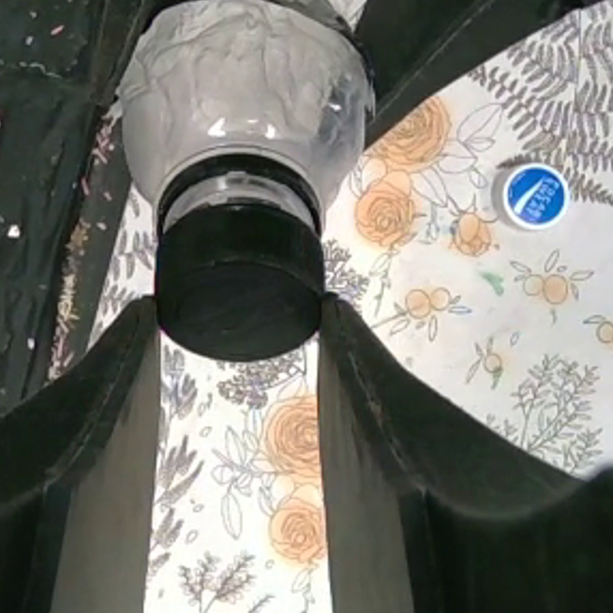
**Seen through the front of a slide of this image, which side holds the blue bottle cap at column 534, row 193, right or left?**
right

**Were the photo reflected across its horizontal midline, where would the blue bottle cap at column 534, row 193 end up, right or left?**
right

